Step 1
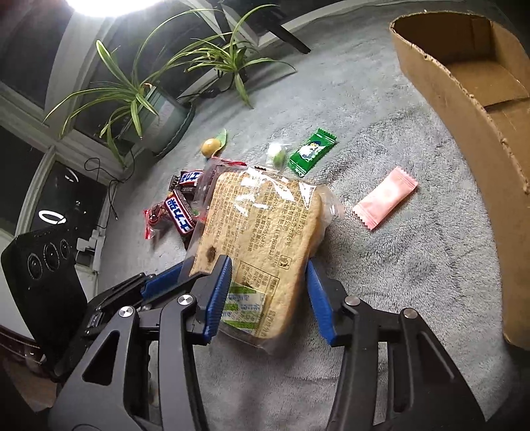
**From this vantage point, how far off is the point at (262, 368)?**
129 millimetres

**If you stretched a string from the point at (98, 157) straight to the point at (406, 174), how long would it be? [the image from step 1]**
930 millimetres

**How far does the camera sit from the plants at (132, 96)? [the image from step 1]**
297 millimetres

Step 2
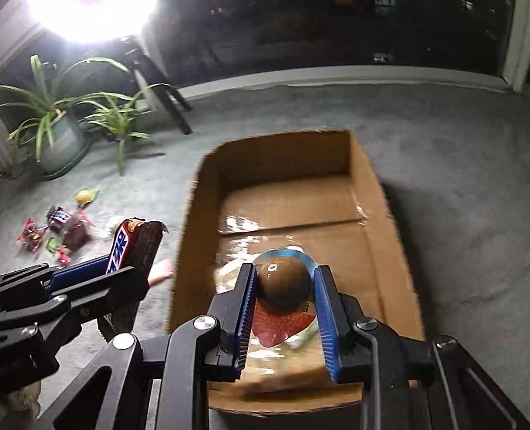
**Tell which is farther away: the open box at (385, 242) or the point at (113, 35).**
the point at (113, 35)

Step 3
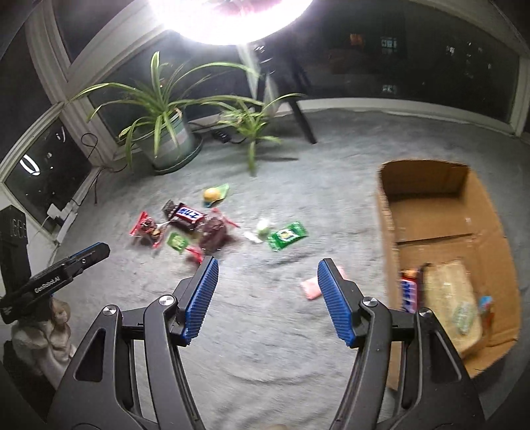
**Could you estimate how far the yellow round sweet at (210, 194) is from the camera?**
333 millimetres

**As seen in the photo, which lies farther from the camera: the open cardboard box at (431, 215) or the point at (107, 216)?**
the point at (107, 216)

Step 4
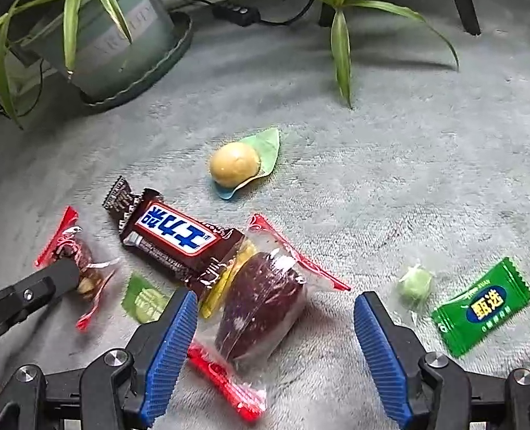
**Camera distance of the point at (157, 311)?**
168 millimetres

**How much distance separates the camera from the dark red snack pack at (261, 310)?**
121 millimetres

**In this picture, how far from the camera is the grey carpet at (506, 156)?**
140 millimetres

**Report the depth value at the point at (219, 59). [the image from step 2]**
494 millimetres

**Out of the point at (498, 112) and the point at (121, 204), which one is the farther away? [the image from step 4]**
the point at (121, 204)

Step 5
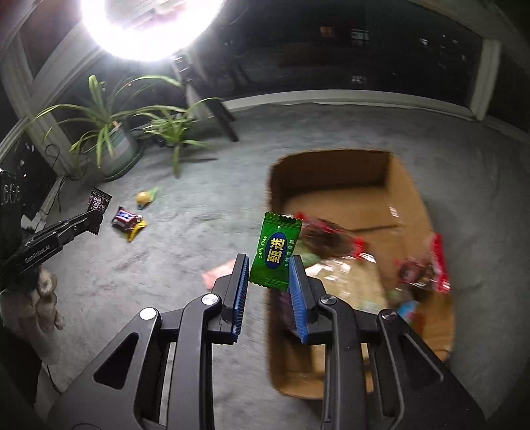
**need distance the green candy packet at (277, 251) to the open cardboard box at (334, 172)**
184 millimetres

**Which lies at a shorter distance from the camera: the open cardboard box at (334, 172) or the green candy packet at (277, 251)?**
the green candy packet

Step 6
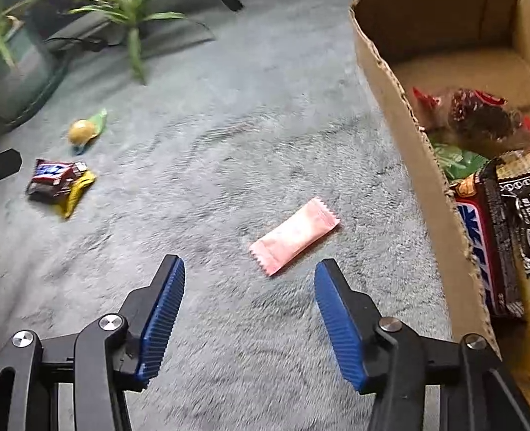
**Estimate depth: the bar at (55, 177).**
222 millimetres

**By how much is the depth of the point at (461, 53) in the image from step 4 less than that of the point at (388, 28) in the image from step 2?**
232 millimetres

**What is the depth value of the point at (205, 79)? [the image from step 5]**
433 millimetres

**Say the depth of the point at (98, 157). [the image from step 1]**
596 millimetres

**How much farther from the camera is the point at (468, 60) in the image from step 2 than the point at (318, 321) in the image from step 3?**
229 millimetres

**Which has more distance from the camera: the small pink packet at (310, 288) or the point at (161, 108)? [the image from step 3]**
the point at (161, 108)

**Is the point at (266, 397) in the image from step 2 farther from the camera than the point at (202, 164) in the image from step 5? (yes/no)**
no

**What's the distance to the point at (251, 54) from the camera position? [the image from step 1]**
349 millimetres

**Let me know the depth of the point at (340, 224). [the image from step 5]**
247 millimetres

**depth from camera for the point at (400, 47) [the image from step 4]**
199 millimetres

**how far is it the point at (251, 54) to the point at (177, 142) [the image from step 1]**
251 millimetres

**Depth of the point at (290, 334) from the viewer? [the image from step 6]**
154 millimetres

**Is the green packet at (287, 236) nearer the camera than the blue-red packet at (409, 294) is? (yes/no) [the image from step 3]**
no

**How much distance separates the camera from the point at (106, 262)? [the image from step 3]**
322 millimetres

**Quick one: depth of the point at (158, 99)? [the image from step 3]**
350 millimetres

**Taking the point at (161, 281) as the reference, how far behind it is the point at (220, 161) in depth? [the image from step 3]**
147 millimetres

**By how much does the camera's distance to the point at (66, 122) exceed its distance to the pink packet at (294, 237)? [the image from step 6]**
113 millimetres

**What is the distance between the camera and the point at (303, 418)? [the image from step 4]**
123 millimetres

